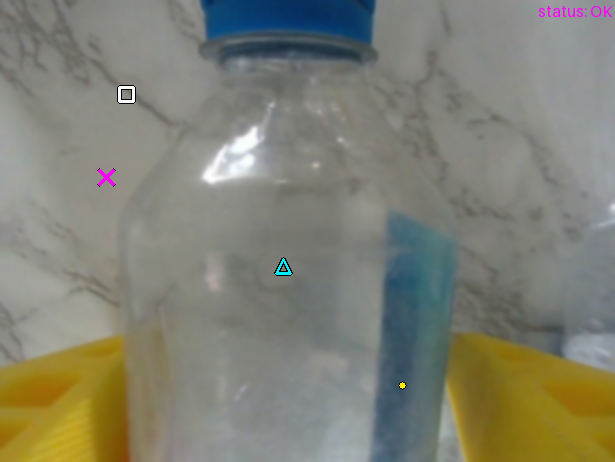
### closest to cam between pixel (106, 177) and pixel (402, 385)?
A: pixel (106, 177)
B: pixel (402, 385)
B

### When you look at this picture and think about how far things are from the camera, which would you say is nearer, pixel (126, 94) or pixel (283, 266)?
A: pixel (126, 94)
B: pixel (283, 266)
B

